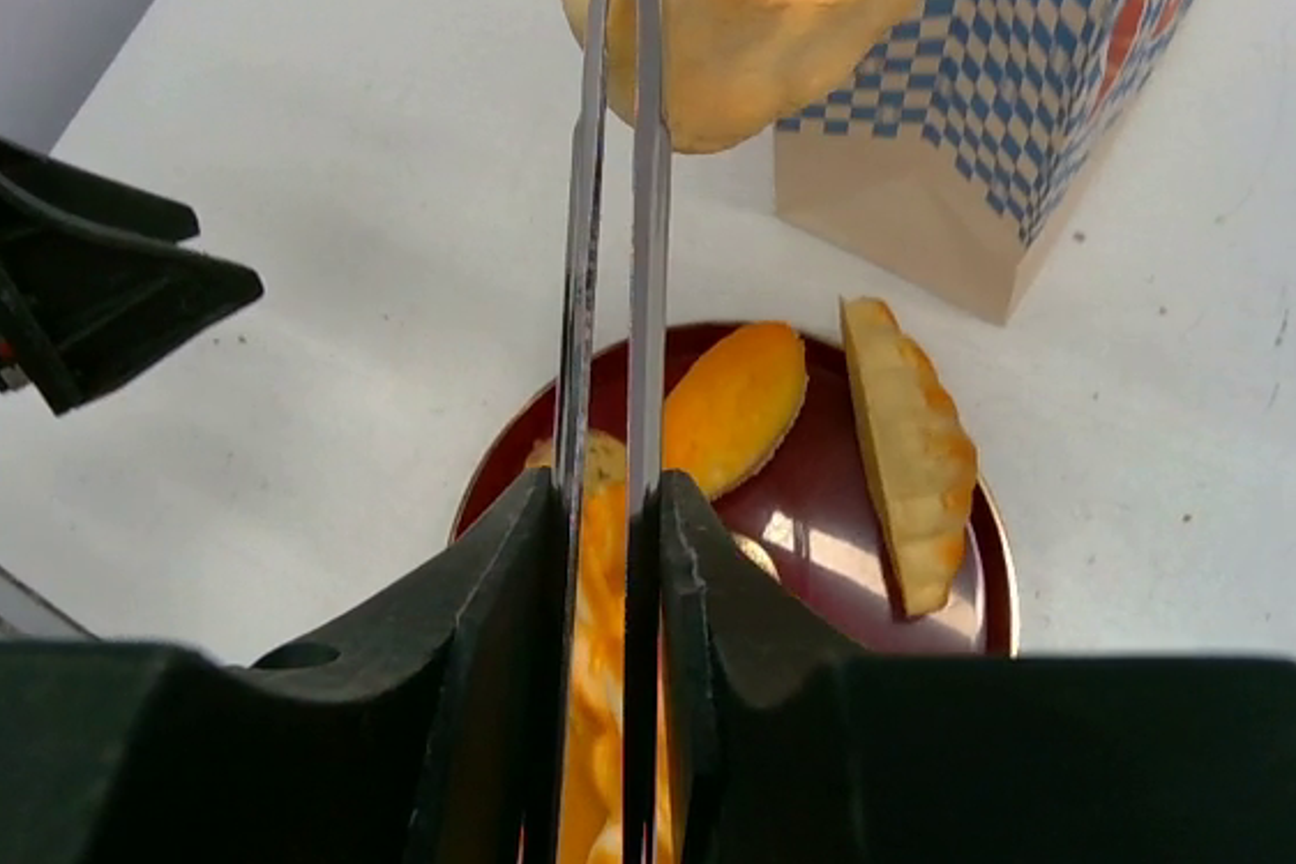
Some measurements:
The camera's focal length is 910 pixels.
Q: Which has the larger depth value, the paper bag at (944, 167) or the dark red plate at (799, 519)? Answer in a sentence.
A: Checking the paper bag at (944, 167) against the dark red plate at (799, 519), the farther from the camera turns out to be the dark red plate.
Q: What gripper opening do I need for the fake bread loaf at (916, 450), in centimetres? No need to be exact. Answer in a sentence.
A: The estimated width of the fake bread loaf at (916, 450) is 5 centimetres.
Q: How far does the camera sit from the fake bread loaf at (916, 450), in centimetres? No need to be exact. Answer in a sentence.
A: In this image, the depth of the fake bread loaf at (916, 450) is roughly 45 centimetres.
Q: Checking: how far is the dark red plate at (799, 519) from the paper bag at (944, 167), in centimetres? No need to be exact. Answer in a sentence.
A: The distance of the dark red plate at (799, 519) from the paper bag at (944, 167) is about 20 centimetres.
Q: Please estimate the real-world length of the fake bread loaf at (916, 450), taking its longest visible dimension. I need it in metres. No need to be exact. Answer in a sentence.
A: The longest side of the fake bread loaf at (916, 450) is approximately 0.15 metres.
